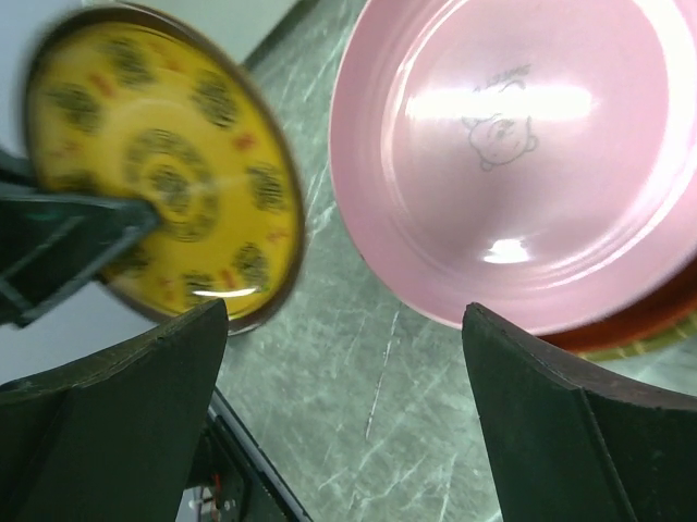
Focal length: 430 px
In terms of depth, which comes first from the camera: the yellow patterned plate located at x=163, y=185 or the red-orange plate located at x=653, y=323? Format: JSON
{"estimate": "red-orange plate"}
depth from camera for the pink plate located at x=523, y=163
Answer in meters. Format: JSON
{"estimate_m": 0.203}
The spot at pixel x=436, y=195 is how far from the camera in meters? Format: JSON
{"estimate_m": 0.239}
What's the camera depth reading for the spot at pixel x=21, y=191 in meters? Format: JSON
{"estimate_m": 0.203}
Depth-wise, which is further back, the spot at pixel x=196, y=437 or the spot at pixel x=604, y=231? Format: JSON
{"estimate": "spot at pixel x=604, y=231"}
